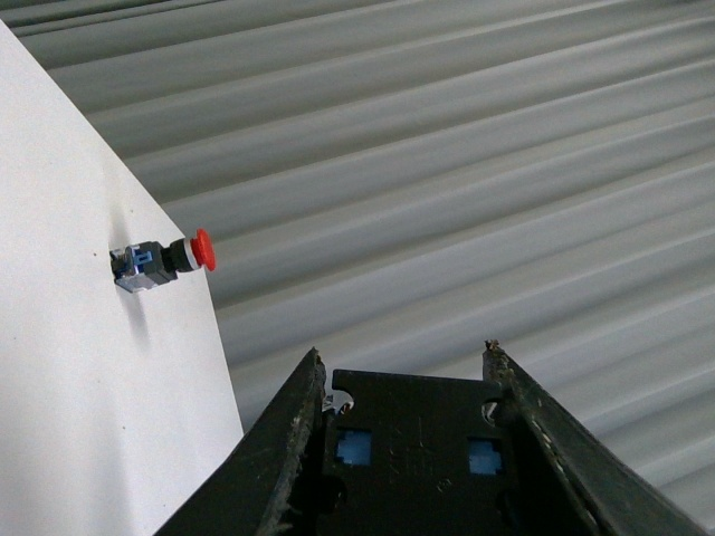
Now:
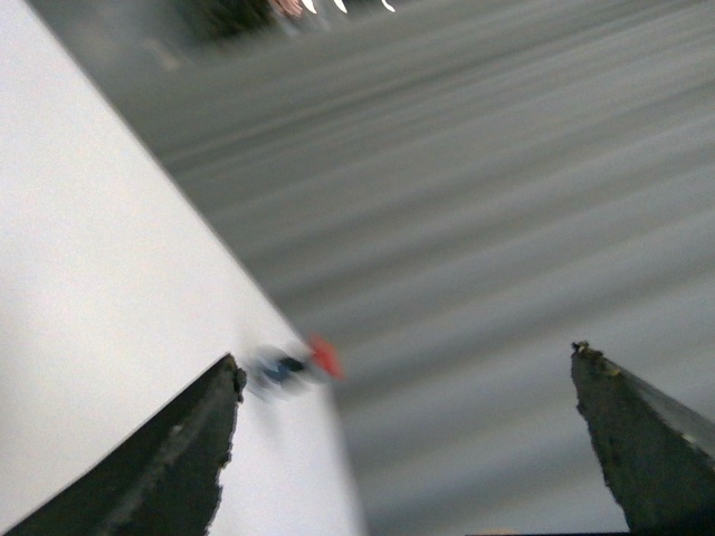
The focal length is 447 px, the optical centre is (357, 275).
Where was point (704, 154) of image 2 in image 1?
[609, 86]
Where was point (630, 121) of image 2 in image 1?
[550, 42]
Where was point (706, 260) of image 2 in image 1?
[595, 189]
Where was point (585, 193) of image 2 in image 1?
[501, 113]
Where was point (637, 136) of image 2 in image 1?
[554, 59]
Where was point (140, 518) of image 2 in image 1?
on the gripper
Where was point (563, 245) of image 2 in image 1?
[474, 163]
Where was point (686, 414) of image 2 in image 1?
on the gripper
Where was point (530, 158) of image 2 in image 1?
[452, 69]
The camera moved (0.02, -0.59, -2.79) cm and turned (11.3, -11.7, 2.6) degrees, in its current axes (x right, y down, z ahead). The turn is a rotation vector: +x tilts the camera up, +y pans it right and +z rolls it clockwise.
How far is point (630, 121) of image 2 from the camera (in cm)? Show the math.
Match in image 1: (550, 42)
Lens distortion: small
Corrected for the turn = (550, 42) rotated by (-11.3, 11.7, -2.6) degrees = (638, 116)
Shift in x = 638 - 630 = 8 px, too small to triangulate
Depth ≈ 106.9 cm
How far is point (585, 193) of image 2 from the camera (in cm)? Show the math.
Match in image 1: (501, 113)
Lens distortion: small
Corrected for the turn = (501, 113) rotated by (-11.3, 11.7, -2.6) degrees = (593, 189)
Shift in x = 593 - 585 = 8 px, too small to triangulate
Depth ≈ 100.8 cm
